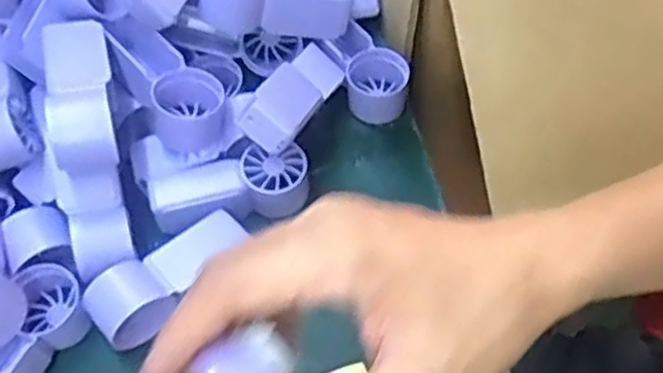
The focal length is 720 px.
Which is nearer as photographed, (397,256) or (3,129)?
(397,256)

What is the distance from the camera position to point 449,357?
0.247m

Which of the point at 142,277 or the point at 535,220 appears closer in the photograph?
the point at 535,220

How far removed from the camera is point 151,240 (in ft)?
1.458

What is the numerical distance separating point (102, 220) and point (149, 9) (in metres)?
0.122

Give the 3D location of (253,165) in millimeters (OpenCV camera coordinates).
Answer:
(-45, -12, 432)

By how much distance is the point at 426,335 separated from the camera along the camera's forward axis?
24.5 cm

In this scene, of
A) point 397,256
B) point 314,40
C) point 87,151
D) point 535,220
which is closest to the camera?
point 397,256

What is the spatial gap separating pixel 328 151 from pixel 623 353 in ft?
0.775

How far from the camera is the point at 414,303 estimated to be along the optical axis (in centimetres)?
24.4

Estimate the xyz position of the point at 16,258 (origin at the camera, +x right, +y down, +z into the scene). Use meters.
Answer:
(-0.170, 0.040, 0.409)

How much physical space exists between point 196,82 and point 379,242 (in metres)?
0.229

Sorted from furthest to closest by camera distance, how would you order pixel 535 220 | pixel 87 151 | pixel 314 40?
pixel 314 40 > pixel 87 151 > pixel 535 220

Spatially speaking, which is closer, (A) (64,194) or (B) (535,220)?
(B) (535,220)

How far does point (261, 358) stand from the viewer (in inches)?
10.59

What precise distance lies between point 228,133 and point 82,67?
87 millimetres

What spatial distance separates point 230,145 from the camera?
1.448ft

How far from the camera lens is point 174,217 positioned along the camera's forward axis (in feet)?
1.399

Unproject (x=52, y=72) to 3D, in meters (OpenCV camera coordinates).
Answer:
(-0.148, -0.061, 0.404)

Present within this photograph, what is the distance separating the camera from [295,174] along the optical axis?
43.2 cm

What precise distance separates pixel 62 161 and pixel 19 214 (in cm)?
5.0

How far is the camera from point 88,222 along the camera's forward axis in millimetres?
411

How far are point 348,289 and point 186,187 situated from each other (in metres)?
0.208
